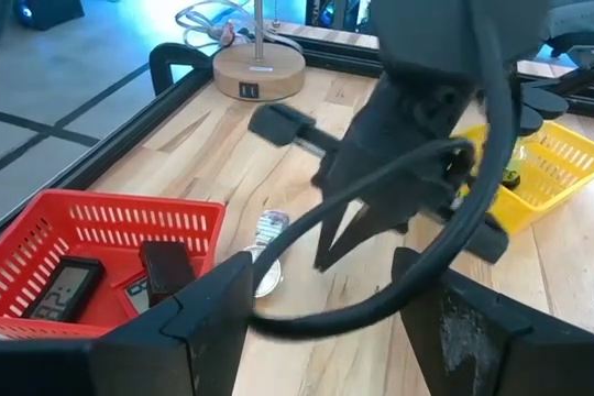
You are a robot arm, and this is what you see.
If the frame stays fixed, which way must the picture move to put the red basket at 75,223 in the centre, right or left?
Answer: right
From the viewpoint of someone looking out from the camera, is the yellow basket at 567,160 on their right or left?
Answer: right
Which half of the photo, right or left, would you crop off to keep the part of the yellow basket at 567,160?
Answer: left
